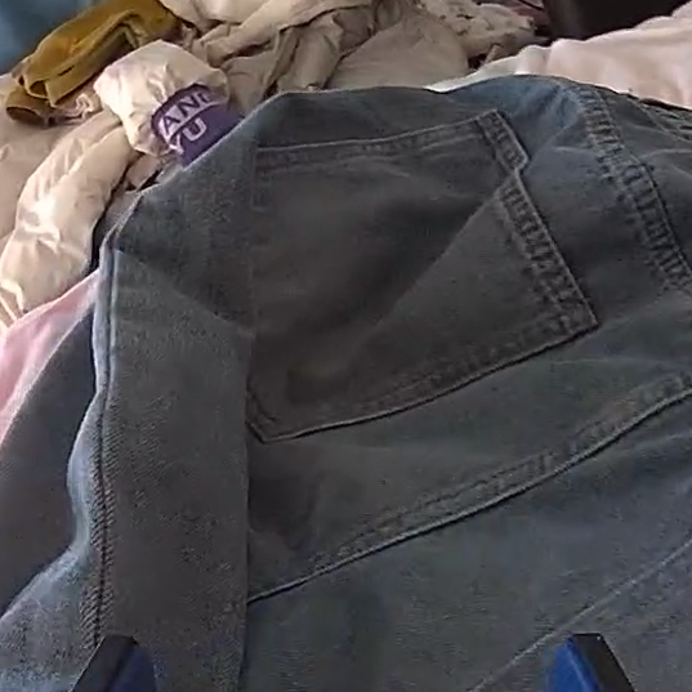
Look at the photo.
Compared with 50 millimeters, is the back pocket located at (409, 264) wider? Yes.
As the frame is displayed, does the jeans located at (416, 393) sit down or up from the back pocket located at (409, 264)? down
